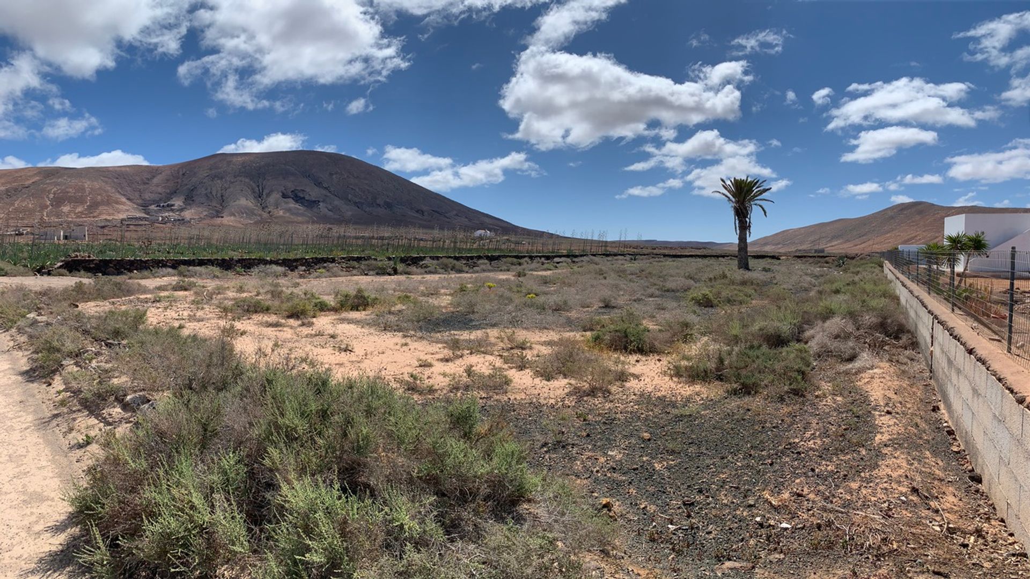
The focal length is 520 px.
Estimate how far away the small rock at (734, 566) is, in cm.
384.0
